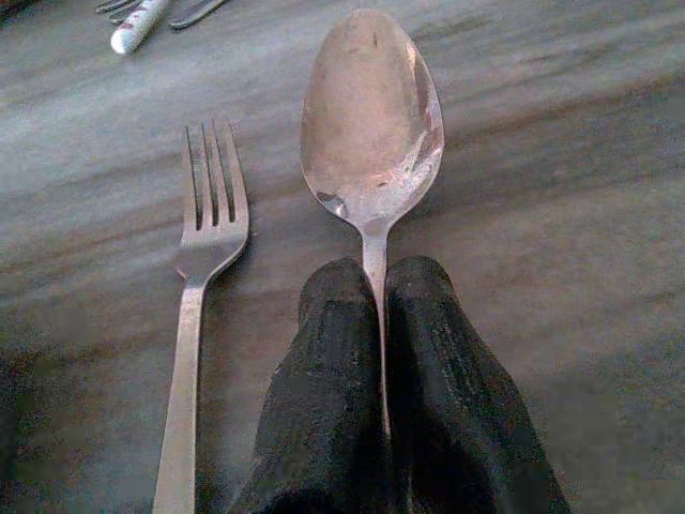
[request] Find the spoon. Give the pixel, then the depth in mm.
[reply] 371,140, 124 millimeters
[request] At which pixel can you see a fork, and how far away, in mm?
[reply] 204,269, 119 millimeters
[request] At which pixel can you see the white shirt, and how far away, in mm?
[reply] Can't see any white shirt
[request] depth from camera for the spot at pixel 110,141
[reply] About 177 millimeters
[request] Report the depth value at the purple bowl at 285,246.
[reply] Purple bowl not found
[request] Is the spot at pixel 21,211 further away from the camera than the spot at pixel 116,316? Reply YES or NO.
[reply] YES
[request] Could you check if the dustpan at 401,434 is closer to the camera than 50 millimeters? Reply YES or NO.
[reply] Can't see any dustpan
